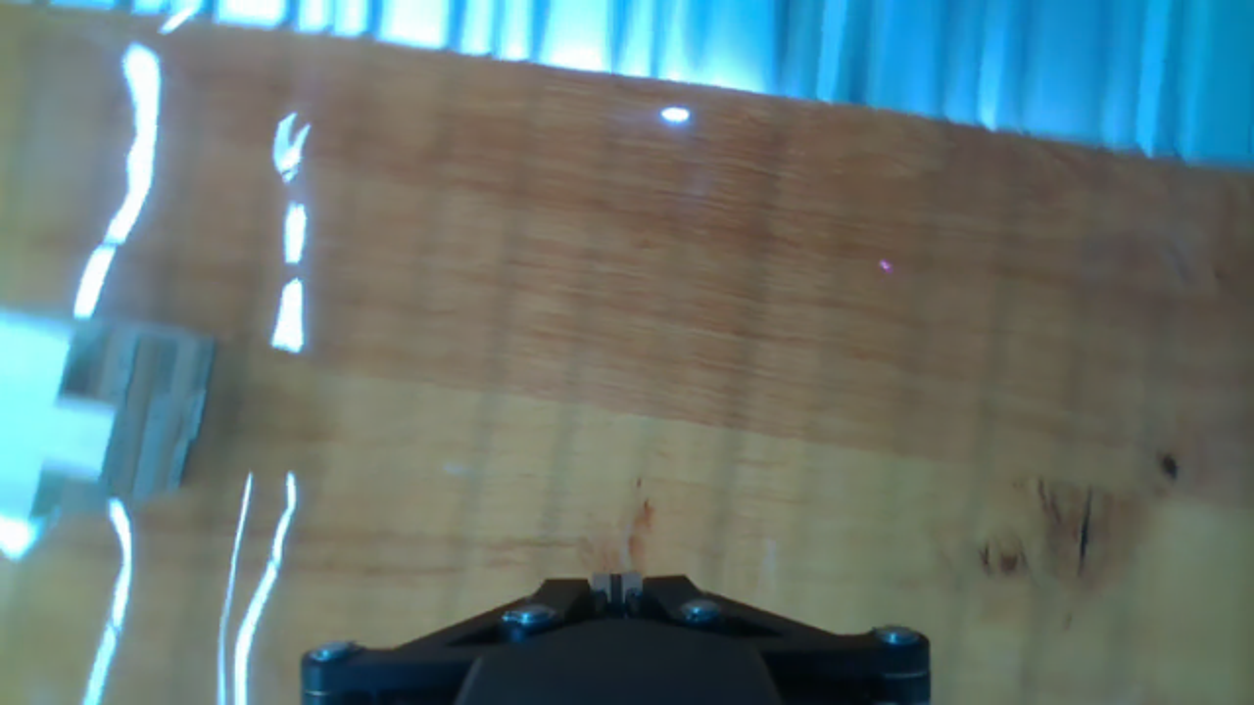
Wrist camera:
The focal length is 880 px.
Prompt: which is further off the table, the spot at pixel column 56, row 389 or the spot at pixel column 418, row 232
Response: It's the spot at pixel column 56, row 389.

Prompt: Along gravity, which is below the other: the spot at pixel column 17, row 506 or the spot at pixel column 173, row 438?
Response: It's the spot at pixel column 173, row 438.

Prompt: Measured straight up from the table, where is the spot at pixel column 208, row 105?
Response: It's 0.000m up.

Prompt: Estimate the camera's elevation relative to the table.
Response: It's 0.423m up.

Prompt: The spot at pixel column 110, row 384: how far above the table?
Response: Its height is 0.073m.

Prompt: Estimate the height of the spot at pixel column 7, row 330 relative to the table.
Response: It's 0.101m up.

